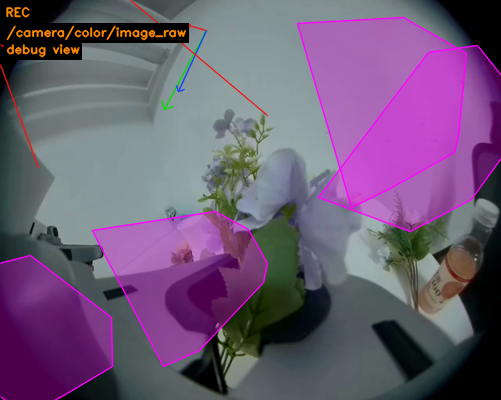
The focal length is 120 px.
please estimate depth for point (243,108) 45.3cm or so.
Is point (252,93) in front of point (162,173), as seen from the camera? yes
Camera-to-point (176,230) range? Somewhere near 74.3cm.
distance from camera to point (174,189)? Looks like 81.2cm.
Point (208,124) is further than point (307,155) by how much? Roughly 8.7cm.
